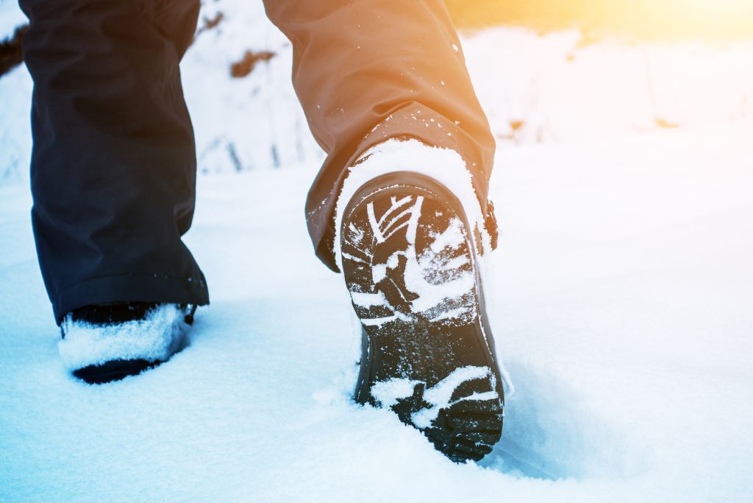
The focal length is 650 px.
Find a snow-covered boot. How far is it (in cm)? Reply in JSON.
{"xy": [422, 311], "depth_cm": 52.8}
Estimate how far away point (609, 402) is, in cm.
56.8
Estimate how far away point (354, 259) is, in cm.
53.8
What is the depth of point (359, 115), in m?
0.59
